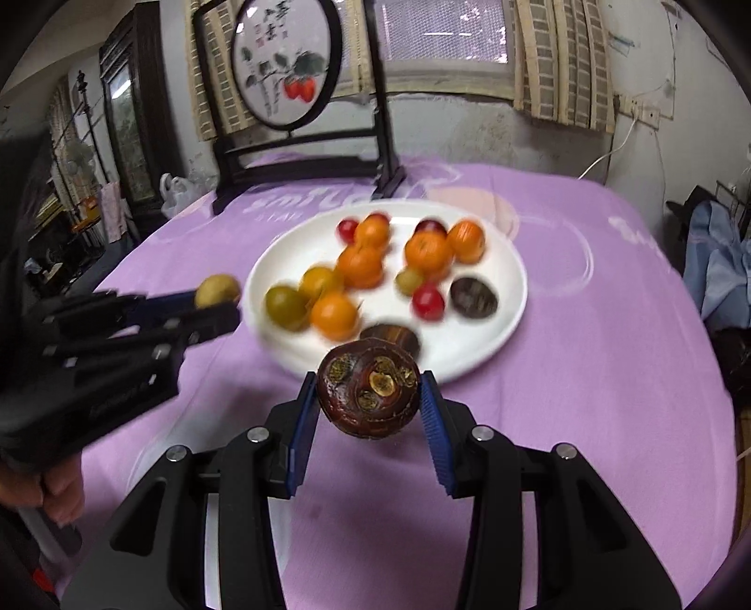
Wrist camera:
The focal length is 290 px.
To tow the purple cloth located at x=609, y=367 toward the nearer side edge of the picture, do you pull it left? no
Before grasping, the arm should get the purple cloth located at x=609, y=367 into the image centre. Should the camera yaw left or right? right
